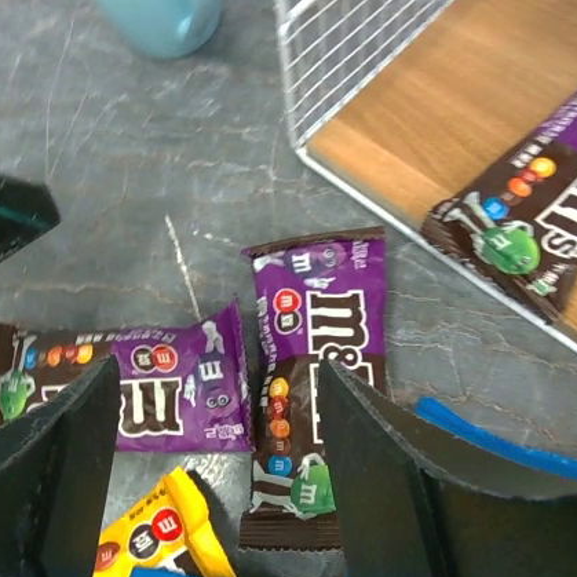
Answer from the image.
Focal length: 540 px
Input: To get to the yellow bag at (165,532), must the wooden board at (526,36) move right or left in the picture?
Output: left
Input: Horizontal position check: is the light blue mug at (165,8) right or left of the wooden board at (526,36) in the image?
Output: left
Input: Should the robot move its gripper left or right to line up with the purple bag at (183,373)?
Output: left
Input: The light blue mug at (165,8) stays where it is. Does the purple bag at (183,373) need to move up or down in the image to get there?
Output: up
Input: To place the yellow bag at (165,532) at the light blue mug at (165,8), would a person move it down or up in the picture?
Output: up
